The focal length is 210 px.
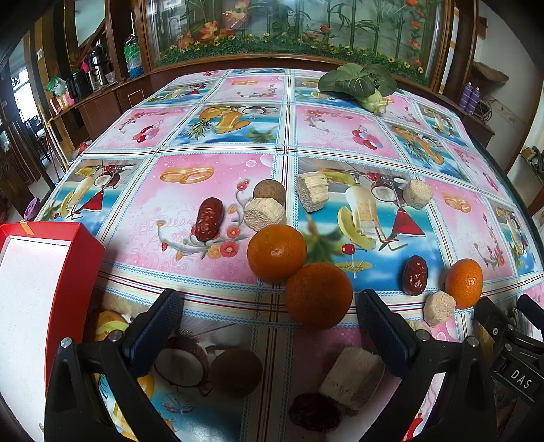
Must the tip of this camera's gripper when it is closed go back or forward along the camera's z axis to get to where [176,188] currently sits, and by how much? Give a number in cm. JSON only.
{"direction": "forward", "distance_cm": 3.5}

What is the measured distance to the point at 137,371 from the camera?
5.4cm

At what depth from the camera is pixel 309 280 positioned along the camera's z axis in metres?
0.091

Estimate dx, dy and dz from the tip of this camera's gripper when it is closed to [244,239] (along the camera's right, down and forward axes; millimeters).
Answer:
(-17, -29, 6)

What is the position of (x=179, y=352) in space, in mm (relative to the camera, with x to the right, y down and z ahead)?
(-49, 66, 92)

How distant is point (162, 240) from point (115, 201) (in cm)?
8.2

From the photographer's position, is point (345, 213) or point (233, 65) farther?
point (233, 65)

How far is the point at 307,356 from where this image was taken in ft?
0.308

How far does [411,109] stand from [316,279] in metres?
0.468

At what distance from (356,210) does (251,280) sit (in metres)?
0.095

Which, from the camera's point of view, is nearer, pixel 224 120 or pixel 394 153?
pixel 394 153

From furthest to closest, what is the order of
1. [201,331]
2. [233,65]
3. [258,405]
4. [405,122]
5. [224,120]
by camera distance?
1. [233,65]
2. [405,122]
3. [224,120]
4. [201,331]
5. [258,405]

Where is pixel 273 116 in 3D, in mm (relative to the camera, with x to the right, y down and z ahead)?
(5, -150, 248)

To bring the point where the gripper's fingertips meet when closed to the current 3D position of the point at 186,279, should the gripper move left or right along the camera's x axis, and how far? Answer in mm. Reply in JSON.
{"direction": "left", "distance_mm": 51}

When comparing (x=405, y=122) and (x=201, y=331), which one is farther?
(x=405, y=122)

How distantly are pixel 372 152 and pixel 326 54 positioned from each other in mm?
1097

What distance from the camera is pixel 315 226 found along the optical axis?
0.144 metres

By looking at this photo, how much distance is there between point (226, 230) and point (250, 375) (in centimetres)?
9.3

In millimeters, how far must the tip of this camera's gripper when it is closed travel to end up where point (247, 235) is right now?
35

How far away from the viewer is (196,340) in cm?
9.8

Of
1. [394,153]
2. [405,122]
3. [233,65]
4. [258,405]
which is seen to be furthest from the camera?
[233,65]

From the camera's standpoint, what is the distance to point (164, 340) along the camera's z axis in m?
0.081

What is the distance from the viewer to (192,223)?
0.473 feet

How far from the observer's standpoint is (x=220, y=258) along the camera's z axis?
0.128 metres

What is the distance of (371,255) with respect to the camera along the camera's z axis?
13.0cm

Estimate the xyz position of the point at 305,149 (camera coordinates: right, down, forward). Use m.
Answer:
(0.035, -0.081, 0.199)

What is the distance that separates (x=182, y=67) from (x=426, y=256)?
4.426 ft
